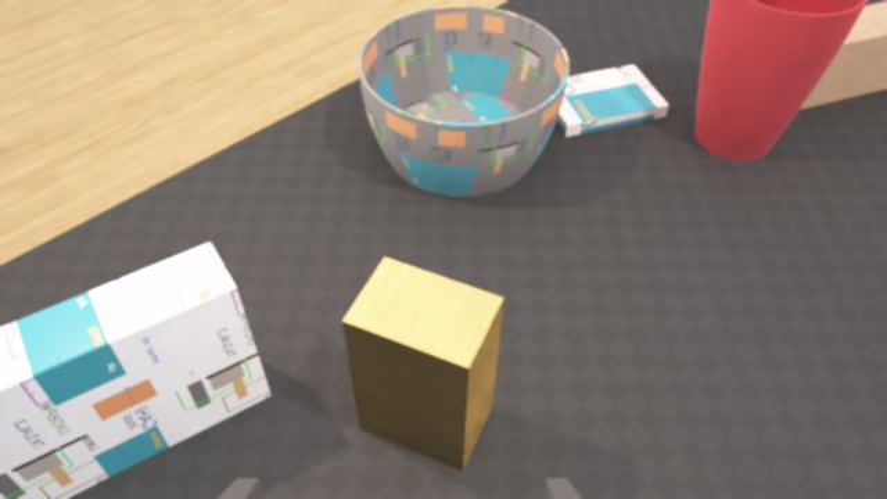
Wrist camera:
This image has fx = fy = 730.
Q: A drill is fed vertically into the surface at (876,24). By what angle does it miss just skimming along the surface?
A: 90 deg
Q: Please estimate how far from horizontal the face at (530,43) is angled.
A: 86 deg
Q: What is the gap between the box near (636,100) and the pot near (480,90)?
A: 19 mm
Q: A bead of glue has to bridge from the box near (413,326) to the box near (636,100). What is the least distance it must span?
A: 255 mm
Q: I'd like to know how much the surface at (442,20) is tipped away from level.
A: 88 deg
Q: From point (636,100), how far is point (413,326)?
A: 358 mm
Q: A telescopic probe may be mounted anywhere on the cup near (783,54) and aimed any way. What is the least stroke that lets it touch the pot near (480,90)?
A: 102 mm
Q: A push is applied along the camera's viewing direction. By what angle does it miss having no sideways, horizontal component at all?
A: 42 deg
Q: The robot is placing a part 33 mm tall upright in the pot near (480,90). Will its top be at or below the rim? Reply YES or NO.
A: YES
